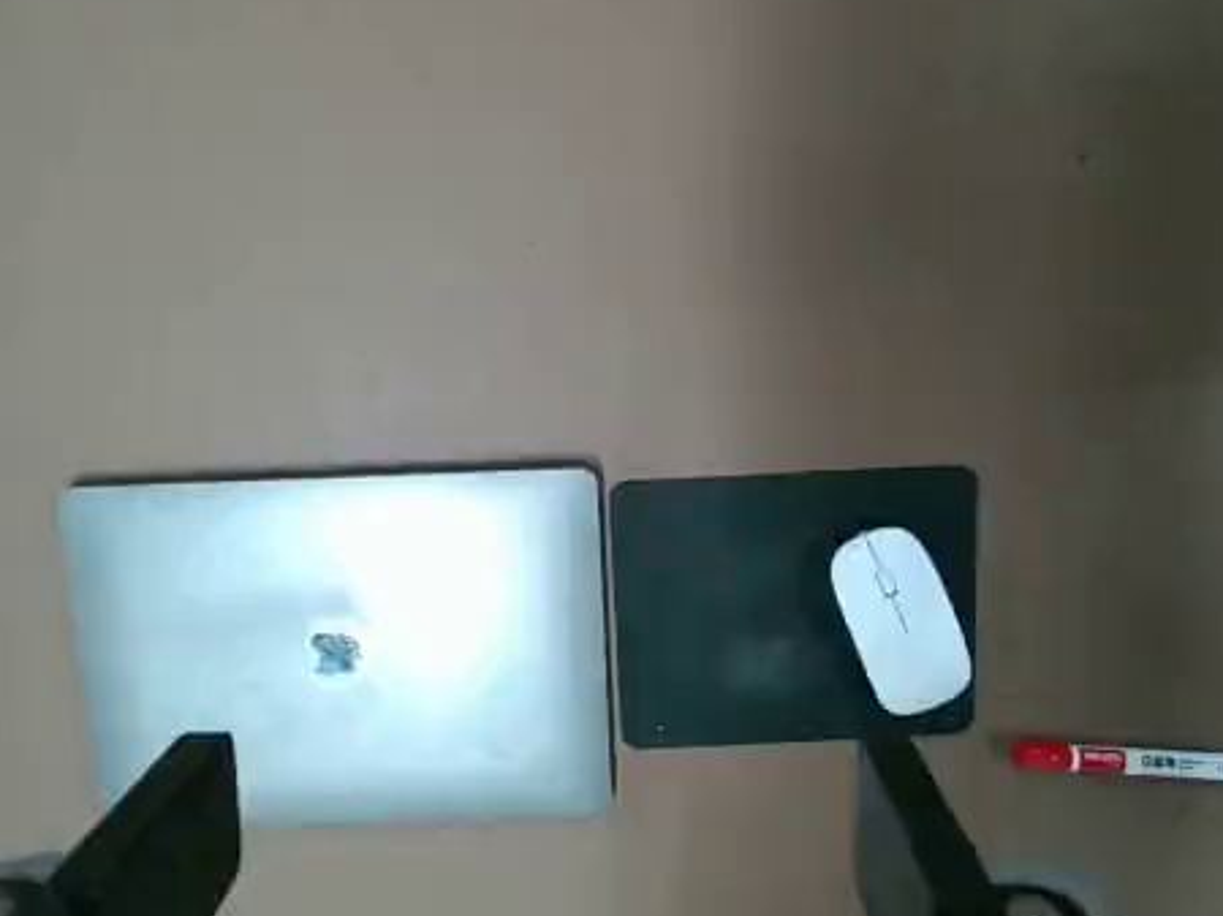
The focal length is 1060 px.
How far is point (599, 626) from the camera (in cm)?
60.5
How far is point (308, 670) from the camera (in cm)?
60.7
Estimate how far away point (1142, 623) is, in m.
0.612
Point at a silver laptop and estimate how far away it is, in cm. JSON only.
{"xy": [392, 637], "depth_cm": 60.4}
